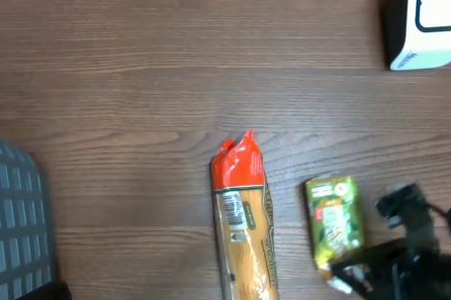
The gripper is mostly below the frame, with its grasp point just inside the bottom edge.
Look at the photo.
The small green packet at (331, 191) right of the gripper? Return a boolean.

true

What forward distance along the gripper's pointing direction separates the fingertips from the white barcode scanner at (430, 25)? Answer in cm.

36.9 cm

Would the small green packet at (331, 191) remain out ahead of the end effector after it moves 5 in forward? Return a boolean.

true

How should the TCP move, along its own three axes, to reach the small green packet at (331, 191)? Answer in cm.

right 10.8 cm, then down 10.9 cm, then forward 27.6 cm

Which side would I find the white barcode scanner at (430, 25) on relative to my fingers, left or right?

right

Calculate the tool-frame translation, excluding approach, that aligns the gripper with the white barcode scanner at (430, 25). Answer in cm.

right 23.0 cm, then up 7.0 cm

